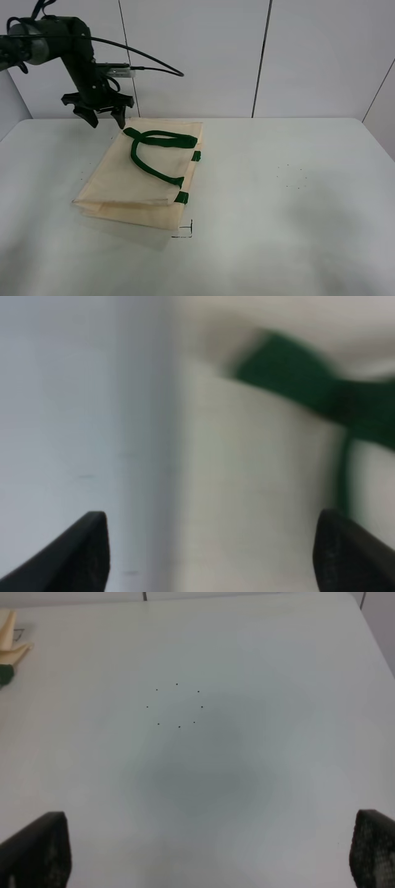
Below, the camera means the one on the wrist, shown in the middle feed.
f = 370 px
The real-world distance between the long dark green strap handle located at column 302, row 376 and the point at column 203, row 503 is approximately 11 cm.
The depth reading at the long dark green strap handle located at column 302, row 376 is 24 cm.
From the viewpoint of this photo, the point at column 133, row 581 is 27 cm away.
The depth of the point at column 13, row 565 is 27 cm.
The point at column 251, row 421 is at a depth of 25 cm.
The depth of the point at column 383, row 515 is 27 cm.
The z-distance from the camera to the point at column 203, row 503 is 26 cm.
